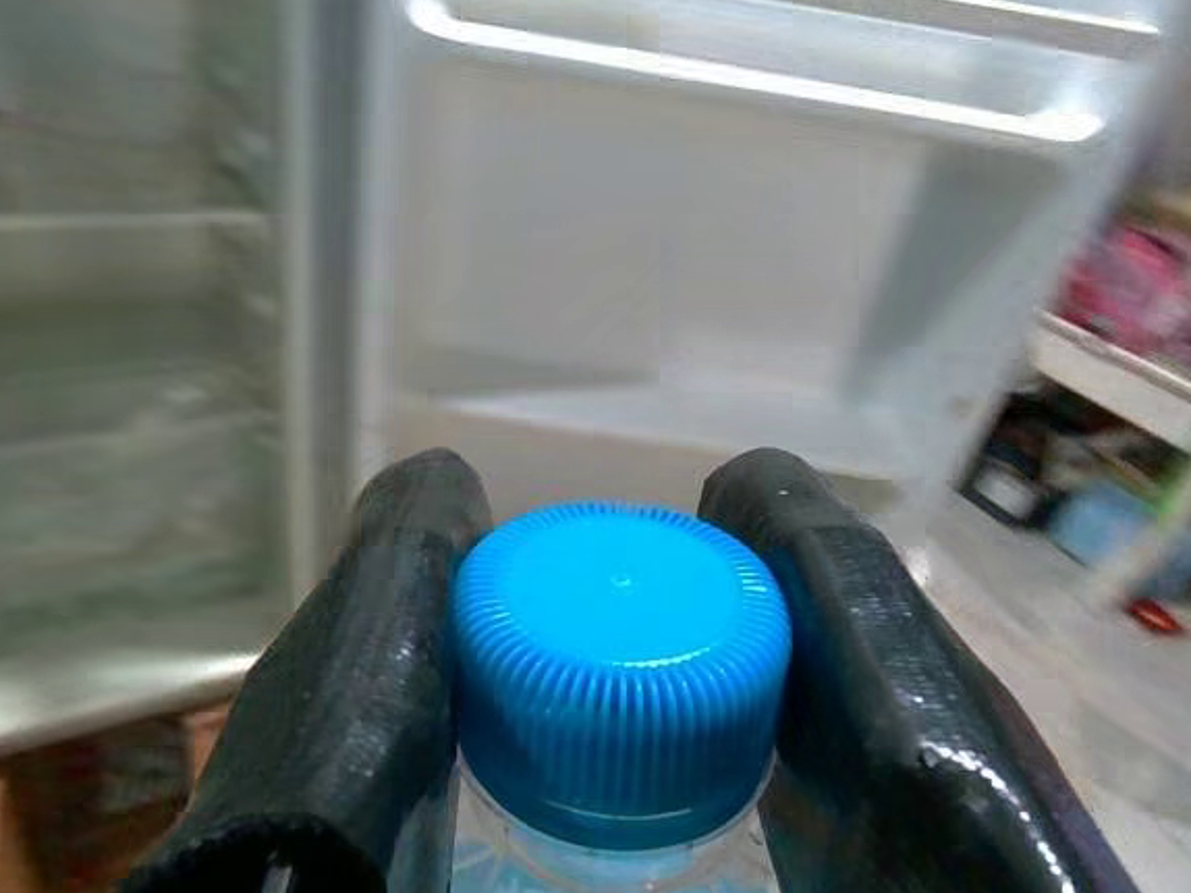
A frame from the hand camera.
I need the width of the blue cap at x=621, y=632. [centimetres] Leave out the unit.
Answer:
2.6
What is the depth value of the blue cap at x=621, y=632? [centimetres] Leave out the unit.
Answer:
6.8
